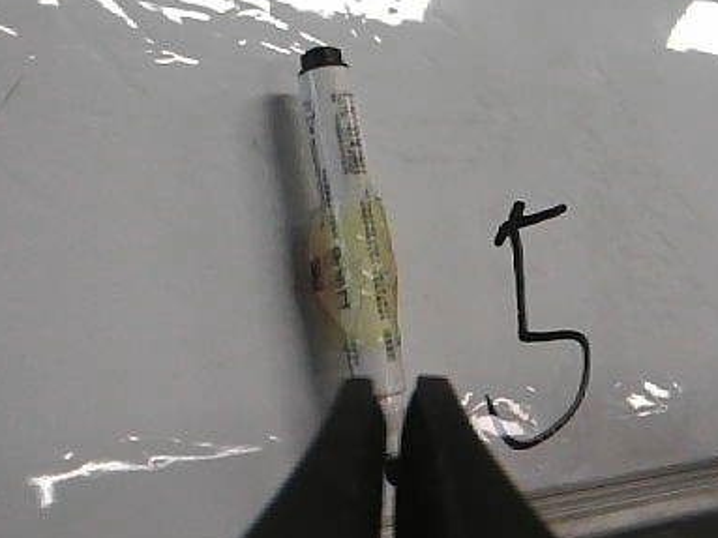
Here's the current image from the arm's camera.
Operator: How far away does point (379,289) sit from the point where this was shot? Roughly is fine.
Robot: 27 centimetres
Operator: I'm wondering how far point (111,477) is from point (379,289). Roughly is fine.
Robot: 9 centimetres
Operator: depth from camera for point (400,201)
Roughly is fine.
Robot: 31 centimetres
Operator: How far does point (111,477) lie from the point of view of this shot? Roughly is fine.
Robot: 26 centimetres
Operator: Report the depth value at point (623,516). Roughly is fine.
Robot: 33 centimetres
